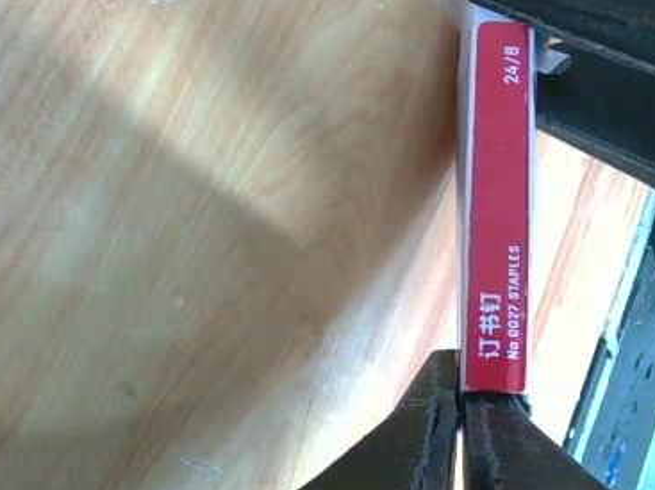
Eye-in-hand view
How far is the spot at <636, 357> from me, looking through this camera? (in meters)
0.314 meters.
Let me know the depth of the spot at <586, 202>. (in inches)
The depth is 9.4 inches.
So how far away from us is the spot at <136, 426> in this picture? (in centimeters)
I'd estimate 11.5 centimeters.
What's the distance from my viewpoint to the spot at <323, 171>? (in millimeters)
136 millimeters.
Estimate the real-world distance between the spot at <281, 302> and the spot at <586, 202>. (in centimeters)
The distance is about 14.1 centimeters.
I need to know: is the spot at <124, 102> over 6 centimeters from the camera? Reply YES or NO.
YES
